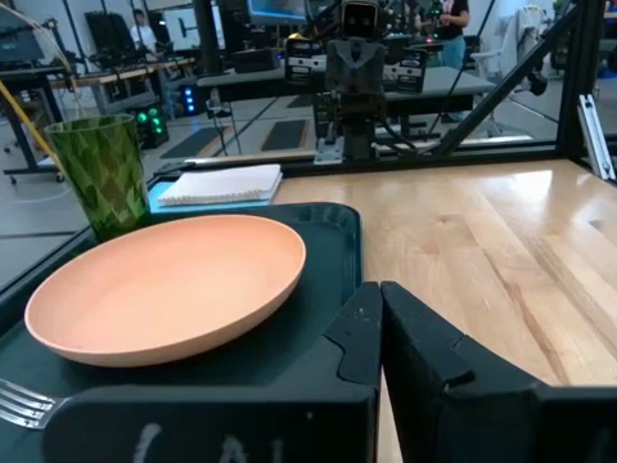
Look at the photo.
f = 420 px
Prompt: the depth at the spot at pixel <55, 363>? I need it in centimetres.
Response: 36.1 centimetres

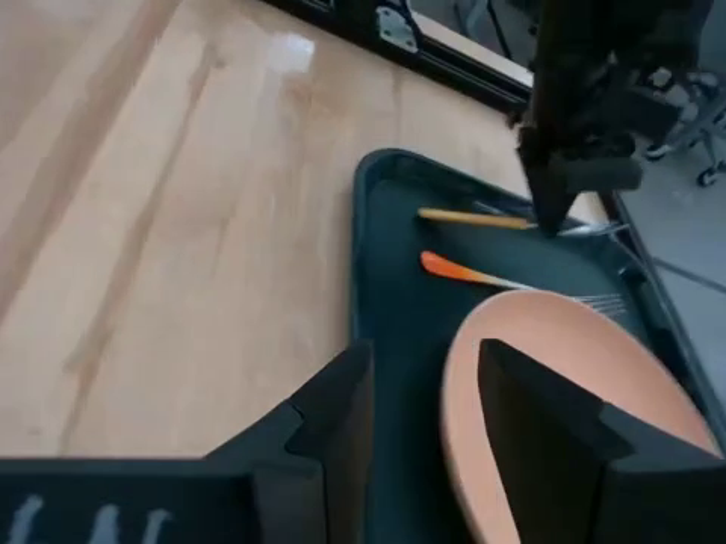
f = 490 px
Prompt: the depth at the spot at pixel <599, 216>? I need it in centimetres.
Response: 58.3 centimetres

